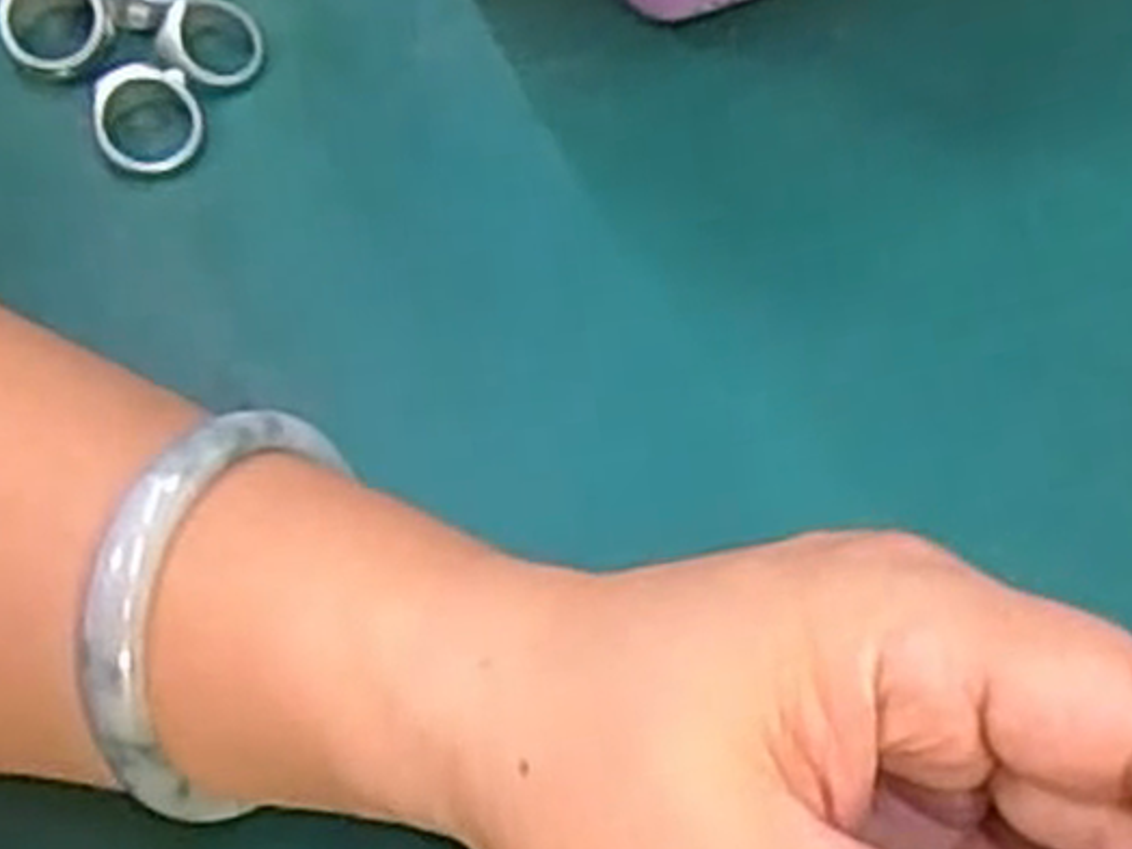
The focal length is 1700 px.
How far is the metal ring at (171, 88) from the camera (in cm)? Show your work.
Edges: (91, 120), (206, 121)
Physical size ~ 2.6 cm
Apparent size = sqrt((206 - 91)**2 + (121 - 120)**2) = 115 px
Depth = focal length * physical size / apparent size = 1700 * 2.6 / 115 = 38.4 cm
